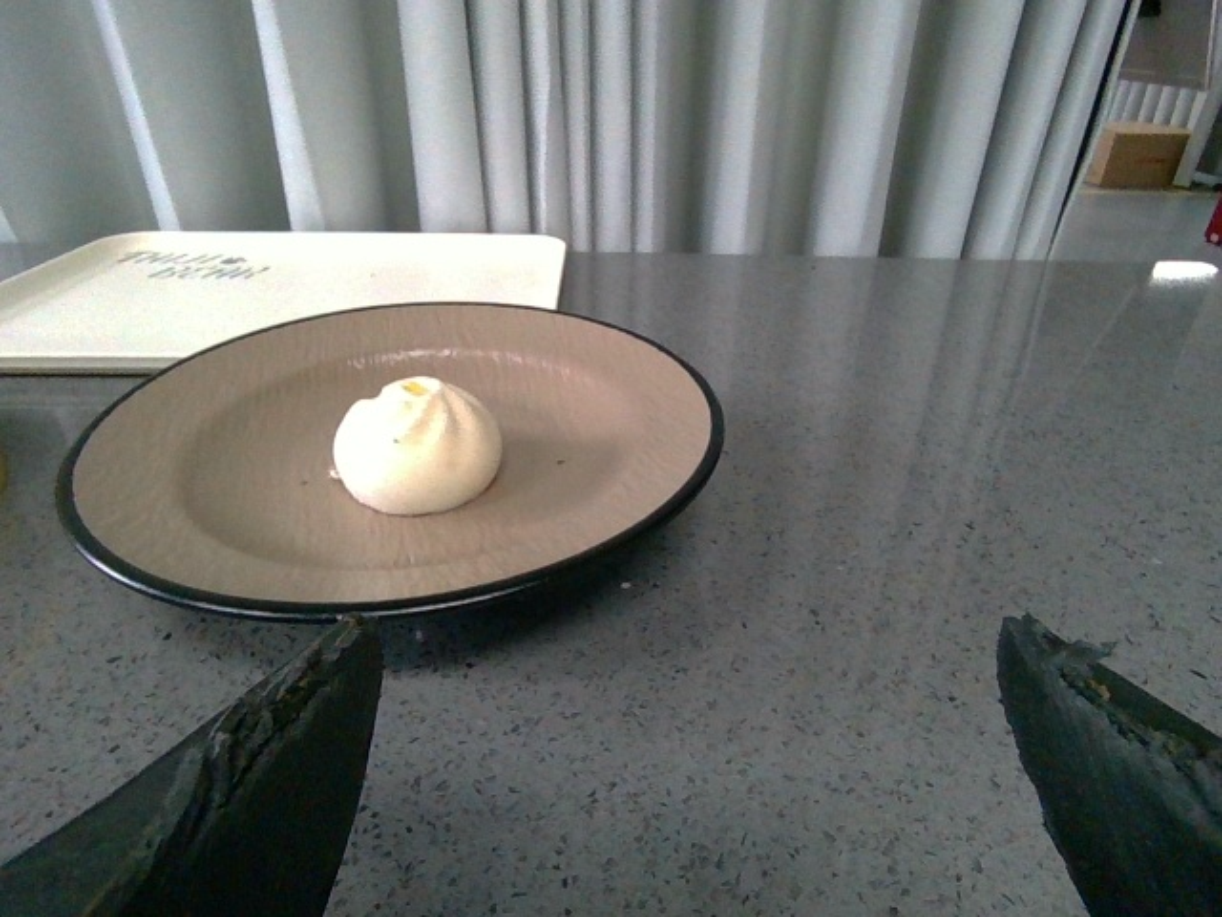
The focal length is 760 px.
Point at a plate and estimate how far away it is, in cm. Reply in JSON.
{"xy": [197, 491], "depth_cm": 25.8}
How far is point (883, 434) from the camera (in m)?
0.377
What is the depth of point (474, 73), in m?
0.598
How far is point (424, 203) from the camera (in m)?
0.659
